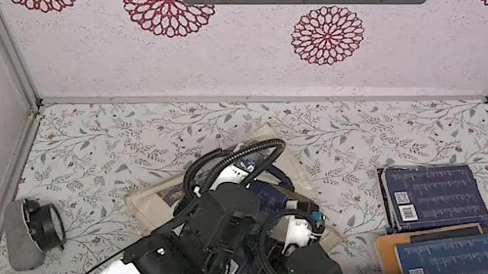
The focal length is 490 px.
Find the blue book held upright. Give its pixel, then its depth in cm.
(411, 197), 99.2 cm
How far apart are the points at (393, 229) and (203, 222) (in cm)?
54.8
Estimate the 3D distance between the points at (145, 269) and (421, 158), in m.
0.79
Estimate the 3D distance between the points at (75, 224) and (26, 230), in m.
0.13
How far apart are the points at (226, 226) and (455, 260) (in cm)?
53.4
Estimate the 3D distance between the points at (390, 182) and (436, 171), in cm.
10.4
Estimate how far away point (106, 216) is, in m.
1.03
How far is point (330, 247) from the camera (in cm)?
91.5
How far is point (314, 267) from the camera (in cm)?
65.2
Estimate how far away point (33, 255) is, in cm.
93.7
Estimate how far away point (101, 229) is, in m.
1.01
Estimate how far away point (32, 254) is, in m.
0.94
